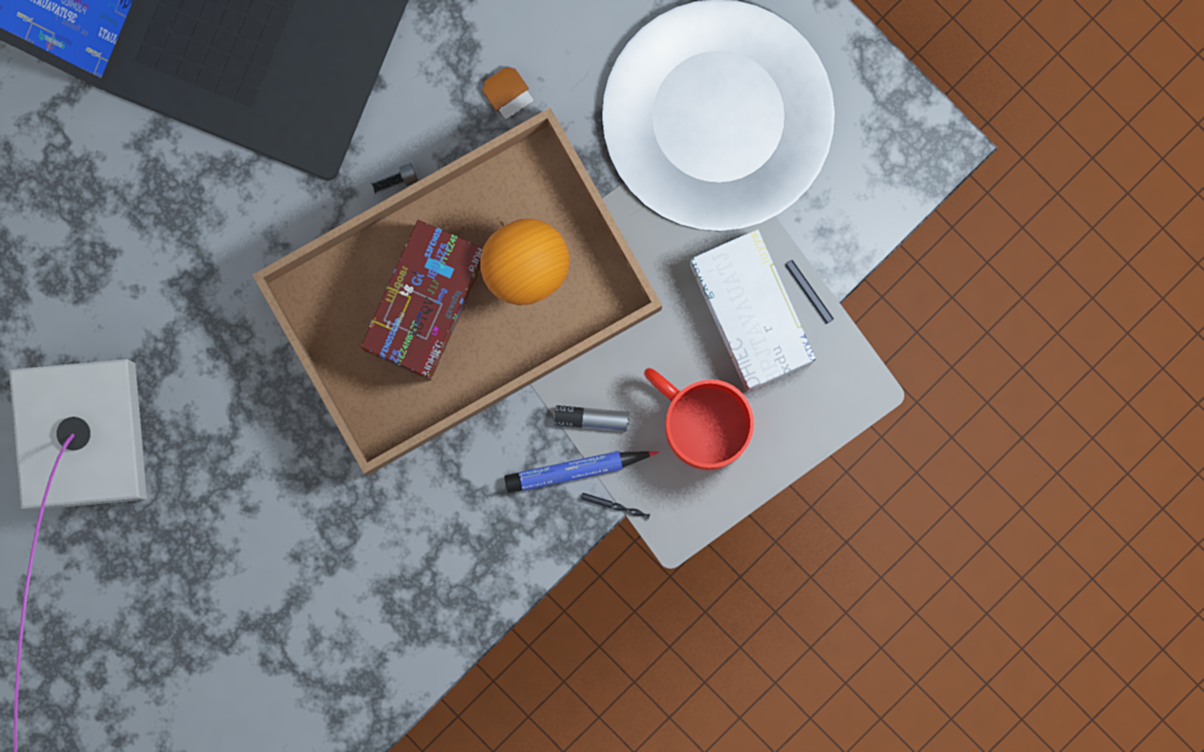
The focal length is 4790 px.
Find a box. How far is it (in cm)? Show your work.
Pixel: (423, 300)
Endpoints: (395, 364), (453, 235)
Size in pixels = sqrt((453 - 395)^2 + (364 - 235)^2) = 141 px
True size: about 12.4 cm
Depth = focal length * true size / size in pixels = 4790 * 12.4 / 141 = 421.2 cm
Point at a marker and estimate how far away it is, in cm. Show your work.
Pixel: (573, 470)
Endpoints: (506, 484), (659, 451)
Size in pixels = sqrt((659 - 506)^2 + (484 - 451)^2) = 157 px
True size: about 13.9 cm
Depth = focal length * true size / size in pixels = 4790 * 13.9 / 157 = 424.1 cm
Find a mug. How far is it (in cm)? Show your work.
Pixel: (705, 421)
Endpoints: (665, 424), (744, 396)
Size in pixels = sqrt((744 - 665)^2 + (424 - 396)^2) = 84 px
True size: about 7.6 cm
Depth = focal length * true size / size in pixels = 4790 * 7.6 / 84 = 433.4 cm
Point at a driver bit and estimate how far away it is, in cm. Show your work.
Pixel: (809, 291)
Endpoints: (789, 262), (830, 321)
Size in pixels = sqrt((830 - 789)^2 + (321 - 262)^2) = 72 px
True size: about 6.4 cm
Depth = focal length * true size / size in pixels = 4790 * 6.4 / 72 = 425.8 cm
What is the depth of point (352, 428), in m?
4.263
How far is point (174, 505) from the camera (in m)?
4.264
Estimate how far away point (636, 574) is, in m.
5.202
